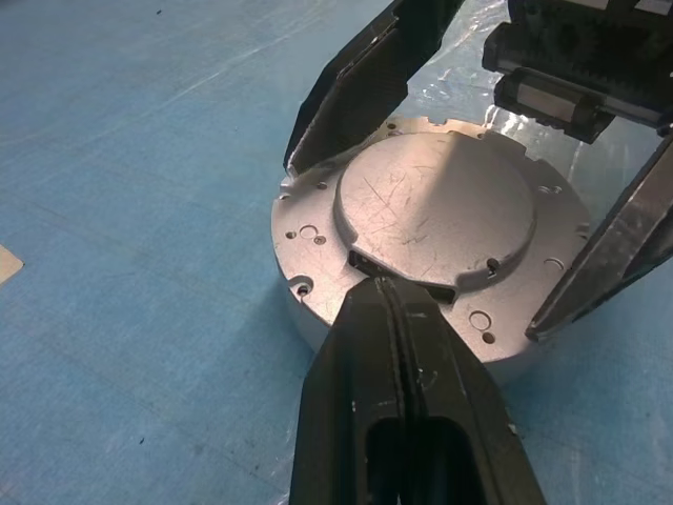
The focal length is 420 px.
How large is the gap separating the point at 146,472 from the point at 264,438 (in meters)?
0.034

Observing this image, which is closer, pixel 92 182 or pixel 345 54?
pixel 345 54

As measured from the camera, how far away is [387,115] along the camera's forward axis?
0.142m

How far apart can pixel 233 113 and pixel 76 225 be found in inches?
4.25

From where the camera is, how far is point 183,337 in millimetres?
143

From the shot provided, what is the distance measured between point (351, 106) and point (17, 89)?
0.858 ft

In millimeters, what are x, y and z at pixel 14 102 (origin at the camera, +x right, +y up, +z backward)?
(-205, 98, -256)

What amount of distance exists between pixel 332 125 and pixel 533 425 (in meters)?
0.111

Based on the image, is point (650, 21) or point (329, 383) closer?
point (329, 383)

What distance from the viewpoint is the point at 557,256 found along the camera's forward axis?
0.110 meters

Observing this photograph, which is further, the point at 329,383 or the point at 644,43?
the point at 644,43

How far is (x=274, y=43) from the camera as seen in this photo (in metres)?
0.305

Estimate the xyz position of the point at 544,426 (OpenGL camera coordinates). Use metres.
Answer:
(0.061, -0.051, -0.122)

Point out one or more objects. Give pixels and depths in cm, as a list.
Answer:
- motor housing (305, 263): 11.5 cm
- lid (437, 205): 11.8 cm

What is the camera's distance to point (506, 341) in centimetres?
9.6

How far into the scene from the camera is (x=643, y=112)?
0.366ft

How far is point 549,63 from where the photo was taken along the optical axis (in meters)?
0.125

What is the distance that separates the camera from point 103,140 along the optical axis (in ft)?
0.738
